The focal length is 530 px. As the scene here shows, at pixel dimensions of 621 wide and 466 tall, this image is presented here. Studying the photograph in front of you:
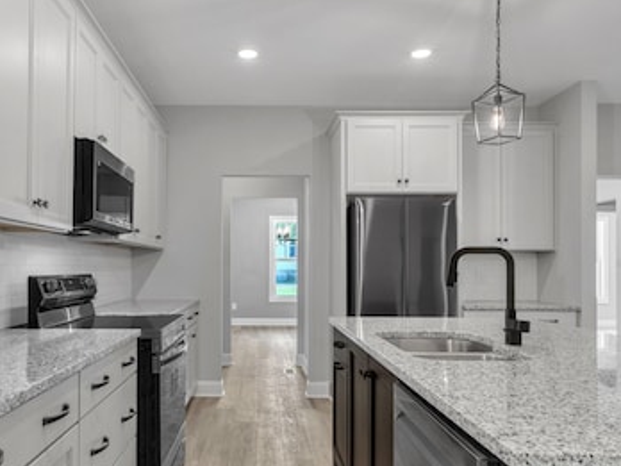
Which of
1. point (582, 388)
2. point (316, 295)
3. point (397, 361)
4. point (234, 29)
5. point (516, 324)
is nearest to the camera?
point (582, 388)

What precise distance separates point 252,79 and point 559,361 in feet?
10.8

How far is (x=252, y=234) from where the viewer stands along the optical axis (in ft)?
32.0

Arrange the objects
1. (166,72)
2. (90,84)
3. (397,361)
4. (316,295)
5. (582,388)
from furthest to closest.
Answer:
1. (316,295)
2. (166,72)
3. (90,84)
4. (397,361)
5. (582,388)

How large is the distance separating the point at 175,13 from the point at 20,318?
194 centimetres

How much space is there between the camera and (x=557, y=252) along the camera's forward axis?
4861 mm

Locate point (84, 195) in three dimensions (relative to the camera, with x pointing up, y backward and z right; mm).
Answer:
(181, -2474, -1102)

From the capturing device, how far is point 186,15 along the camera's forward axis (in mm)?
3144

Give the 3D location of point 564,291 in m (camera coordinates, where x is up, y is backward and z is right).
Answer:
(-0.51, -4.68, 2.12)

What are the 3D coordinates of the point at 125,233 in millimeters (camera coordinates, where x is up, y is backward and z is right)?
(-2, -3104, -1128)

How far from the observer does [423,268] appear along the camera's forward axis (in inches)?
170

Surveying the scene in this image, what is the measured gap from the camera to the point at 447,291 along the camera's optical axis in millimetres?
4312

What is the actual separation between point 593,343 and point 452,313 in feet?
7.22

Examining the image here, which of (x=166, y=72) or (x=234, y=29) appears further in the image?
(x=166, y=72)

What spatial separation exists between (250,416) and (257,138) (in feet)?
8.15

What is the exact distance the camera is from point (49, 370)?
141 cm

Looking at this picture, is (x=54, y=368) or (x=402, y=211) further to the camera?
(x=402, y=211)

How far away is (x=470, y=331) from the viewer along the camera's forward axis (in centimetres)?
243

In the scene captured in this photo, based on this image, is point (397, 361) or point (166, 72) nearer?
point (397, 361)

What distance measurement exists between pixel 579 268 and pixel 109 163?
147 inches

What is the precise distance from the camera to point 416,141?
4534 mm

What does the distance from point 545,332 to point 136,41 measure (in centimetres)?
296

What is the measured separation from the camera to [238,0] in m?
3.00
